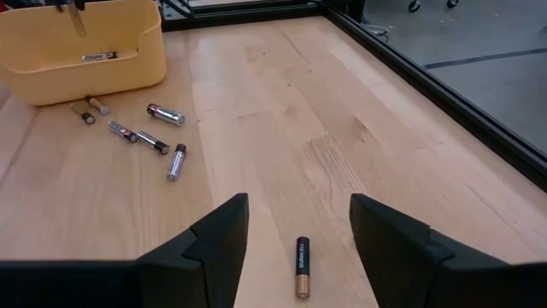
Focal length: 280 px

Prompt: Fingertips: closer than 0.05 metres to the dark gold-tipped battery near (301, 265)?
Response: no

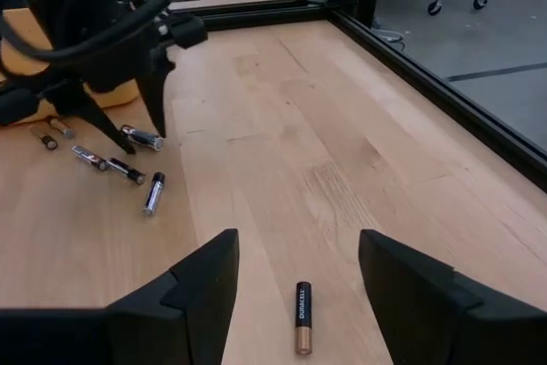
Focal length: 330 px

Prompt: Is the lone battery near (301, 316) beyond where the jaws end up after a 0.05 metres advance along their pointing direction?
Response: yes

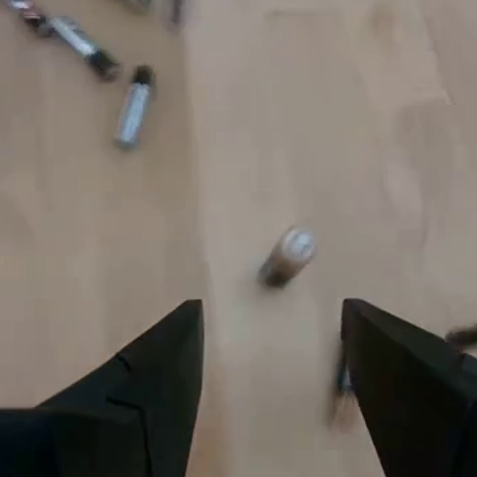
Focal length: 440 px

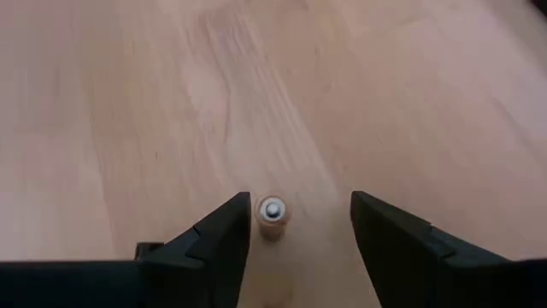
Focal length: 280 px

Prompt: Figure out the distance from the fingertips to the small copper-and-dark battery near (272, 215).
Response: 0.014 metres

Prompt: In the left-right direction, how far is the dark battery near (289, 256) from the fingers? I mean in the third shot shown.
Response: right 0.010 metres

